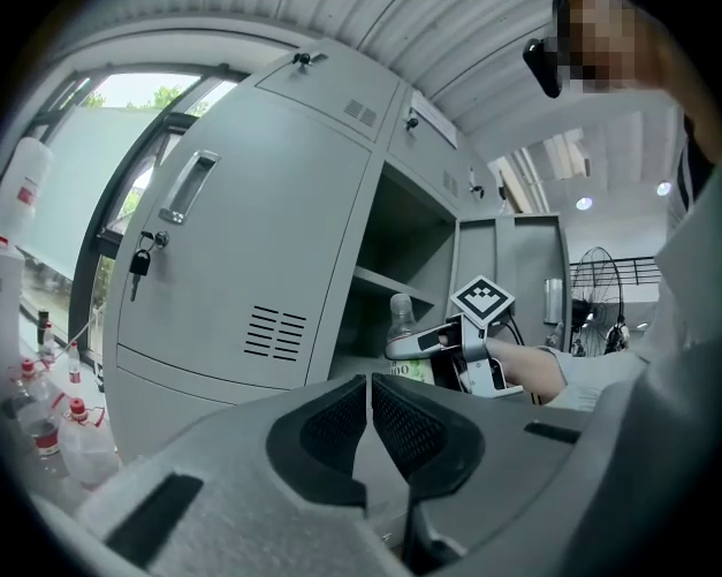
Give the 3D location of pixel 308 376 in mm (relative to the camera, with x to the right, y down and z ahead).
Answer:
(-71, 118, 215)

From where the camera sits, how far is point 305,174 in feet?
0.73

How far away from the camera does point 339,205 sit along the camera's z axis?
0.810 ft

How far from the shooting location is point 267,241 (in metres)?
0.20

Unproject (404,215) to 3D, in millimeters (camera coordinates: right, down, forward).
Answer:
(124, -207, 466)

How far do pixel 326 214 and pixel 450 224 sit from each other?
35.2cm

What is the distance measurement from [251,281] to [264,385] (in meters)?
0.13

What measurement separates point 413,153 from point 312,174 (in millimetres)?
270

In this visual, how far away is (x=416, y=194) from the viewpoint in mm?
358

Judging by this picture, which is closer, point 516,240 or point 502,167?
point 516,240

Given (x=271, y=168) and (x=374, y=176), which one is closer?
(x=271, y=168)

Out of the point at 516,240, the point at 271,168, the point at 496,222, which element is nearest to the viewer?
the point at 271,168

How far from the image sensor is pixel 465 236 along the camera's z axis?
38.9 centimetres

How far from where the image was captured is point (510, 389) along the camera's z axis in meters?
0.14

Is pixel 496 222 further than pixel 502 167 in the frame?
No

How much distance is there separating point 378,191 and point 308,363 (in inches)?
15.26

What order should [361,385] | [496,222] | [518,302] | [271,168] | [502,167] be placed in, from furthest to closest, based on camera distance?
1. [502,167]
2. [496,222]
3. [518,302]
4. [271,168]
5. [361,385]

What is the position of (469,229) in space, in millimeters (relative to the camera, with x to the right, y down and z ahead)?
(273, -149, 386)

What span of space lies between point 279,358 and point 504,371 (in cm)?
28.7

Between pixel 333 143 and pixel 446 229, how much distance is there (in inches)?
14.16

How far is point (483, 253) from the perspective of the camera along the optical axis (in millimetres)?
349

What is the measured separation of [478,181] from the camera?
0.51m

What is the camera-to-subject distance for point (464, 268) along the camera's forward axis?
374 millimetres
